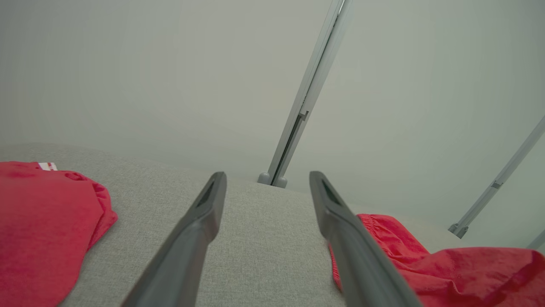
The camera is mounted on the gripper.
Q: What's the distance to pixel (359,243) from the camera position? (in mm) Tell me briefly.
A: Pixel (359,243) lies at roughly 66 millimetres from the camera.
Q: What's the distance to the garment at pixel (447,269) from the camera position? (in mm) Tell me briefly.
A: The garment at pixel (447,269) lies at roughly 234 millimetres from the camera.
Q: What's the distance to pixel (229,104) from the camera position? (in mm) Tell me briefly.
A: Pixel (229,104) lies at roughly 649 millimetres from the camera.
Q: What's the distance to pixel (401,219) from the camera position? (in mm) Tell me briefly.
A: Pixel (401,219) lies at roughly 529 millimetres from the camera.
